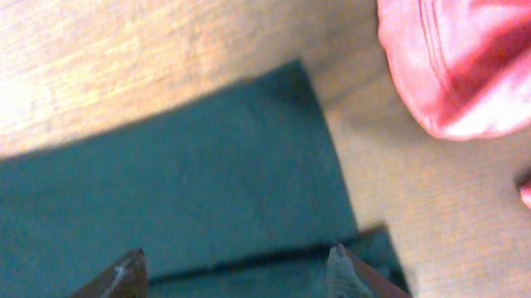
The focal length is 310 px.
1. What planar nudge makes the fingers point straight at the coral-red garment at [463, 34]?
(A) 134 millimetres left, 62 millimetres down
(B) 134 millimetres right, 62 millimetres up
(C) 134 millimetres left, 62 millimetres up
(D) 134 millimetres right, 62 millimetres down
B
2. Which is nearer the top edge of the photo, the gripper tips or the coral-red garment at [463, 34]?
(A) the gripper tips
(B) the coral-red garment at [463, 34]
B
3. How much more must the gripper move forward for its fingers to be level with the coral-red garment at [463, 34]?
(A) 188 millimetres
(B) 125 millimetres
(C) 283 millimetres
B
